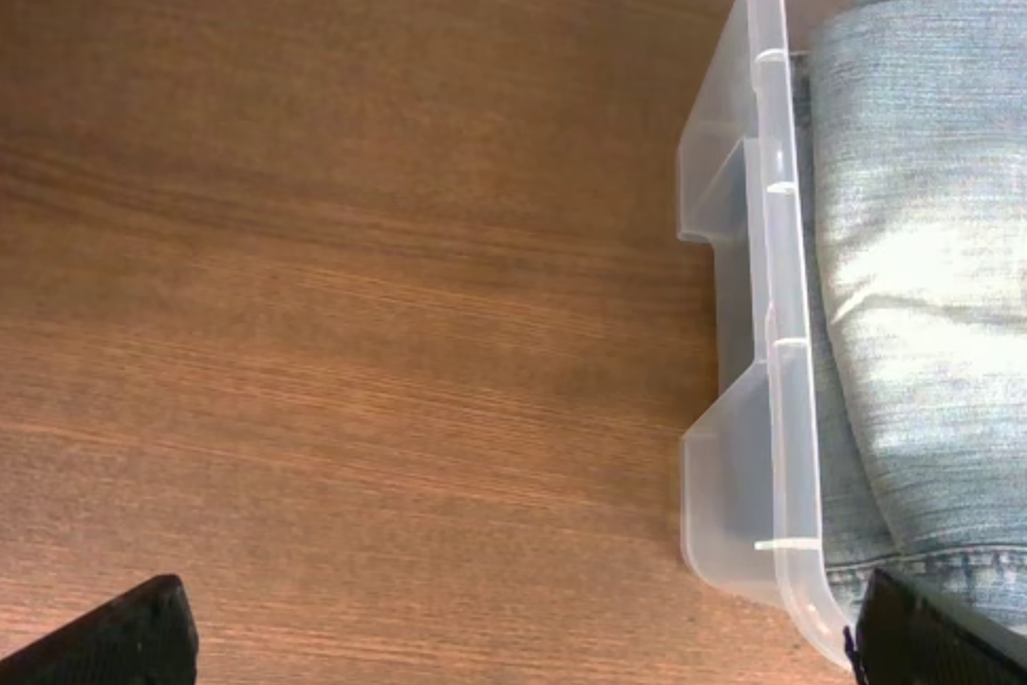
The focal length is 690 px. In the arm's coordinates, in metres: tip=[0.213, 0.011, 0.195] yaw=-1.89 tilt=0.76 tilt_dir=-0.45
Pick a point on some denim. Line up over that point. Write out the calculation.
Denim: pixel (1006, 258)
Going straight down, the gripper lands at: (467, 589)
Offset right in the picture ≈ 0.182 m
Offset up in the picture ≈ 0.114 m
Picture right, in the arm's axes = (cos(yaw), sin(yaw)) = (cos(-1.89), sin(-1.89)) = (-0.314, -0.949)
Picture up, in the arm's axes = (-sin(yaw), cos(yaw)) = (0.949, -0.314)
Move = offset right × picture right + offset up × picture up = 0.182 × (-0.314, -0.949) + 0.114 × (0.949, -0.314) = (0.051, -0.209) m
Goal = tip + move = (0.213, 0.011) + (0.051, -0.209) = (0.264, -0.198) m
Distance to move = √(0.051² + (-0.209)²) = 0.215 m
Lined up to begin with (within 0.02 m)? 0.215 ≥ 0.02, so no
